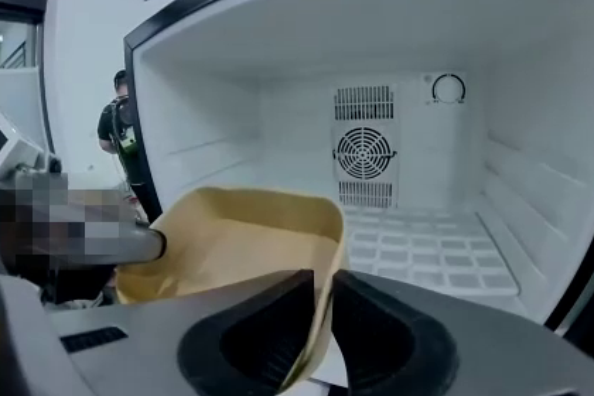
The round fan grille at (x=364, y=150) width in millimeters?

81

Can you estimate how far the fan vent at (x=354, y=102) is from the round fan grille at (x=364, y=150) in millimeters?

73

So how far away from us is the fan vent at (x=354, y=102) in this picture in millimeters?

310

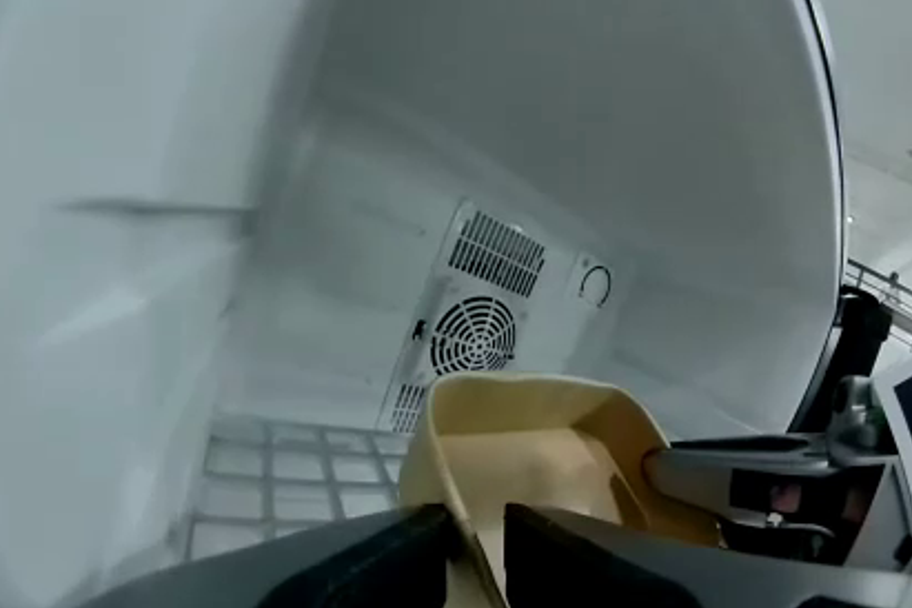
The fan vent at (x=498, y=254) width in millimeters?

48

Can you estimate how far the fan vent at (x=498, y=254) is from the round fan grille at (x=473, y=336) in millimeters?

70

So how far away from us is the round fan grille at (x=473, y=336) in this picture in millimeters?

270

